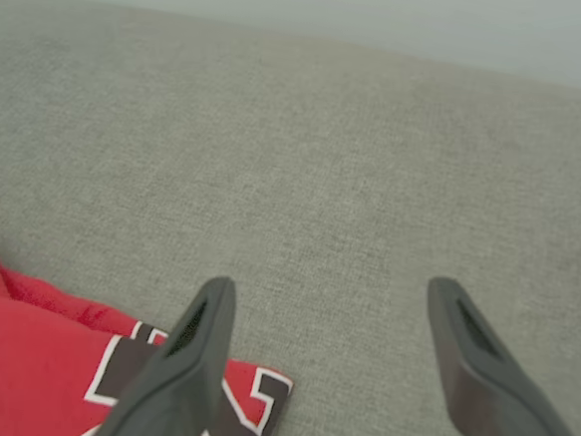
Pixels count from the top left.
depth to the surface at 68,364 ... 18.8 cm
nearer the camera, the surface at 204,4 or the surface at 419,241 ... the surface at 419,241
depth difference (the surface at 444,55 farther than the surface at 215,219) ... 29.1 cm
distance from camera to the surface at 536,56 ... 52.7 cm
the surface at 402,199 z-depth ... 28.0 cm
